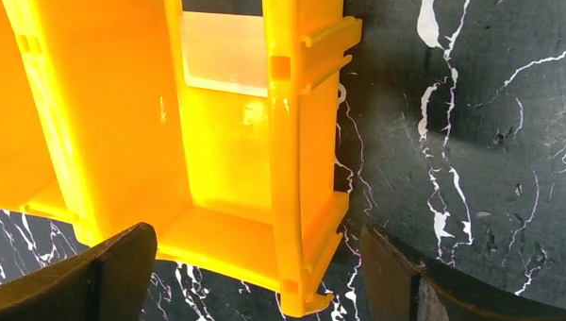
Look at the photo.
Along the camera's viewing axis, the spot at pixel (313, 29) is 6.1 inches out.
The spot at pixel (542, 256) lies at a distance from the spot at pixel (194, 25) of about 8.3 inches.
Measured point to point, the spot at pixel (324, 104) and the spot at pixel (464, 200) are 3.3 inches apart.
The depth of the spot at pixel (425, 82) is 7.3 inches.
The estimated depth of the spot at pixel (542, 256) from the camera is 7.6 inches.
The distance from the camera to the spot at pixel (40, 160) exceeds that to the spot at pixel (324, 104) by 3.3 inches.
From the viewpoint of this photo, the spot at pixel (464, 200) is 7.8 inches away.
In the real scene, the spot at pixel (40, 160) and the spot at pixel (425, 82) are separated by 9.7 inches, point to point.
